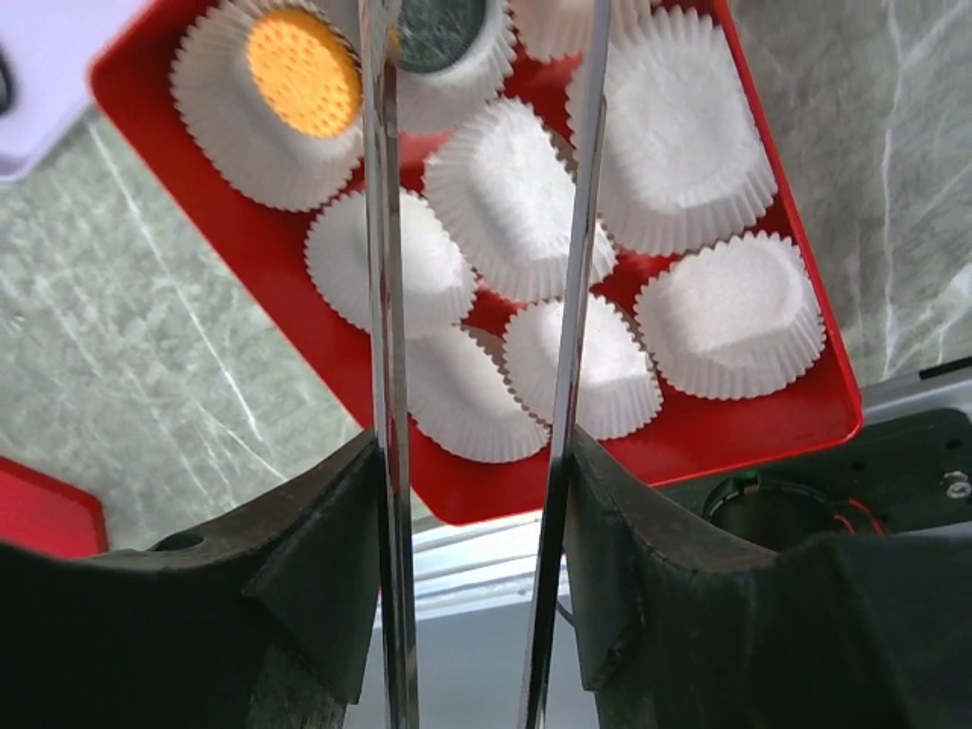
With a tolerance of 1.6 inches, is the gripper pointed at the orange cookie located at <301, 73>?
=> No
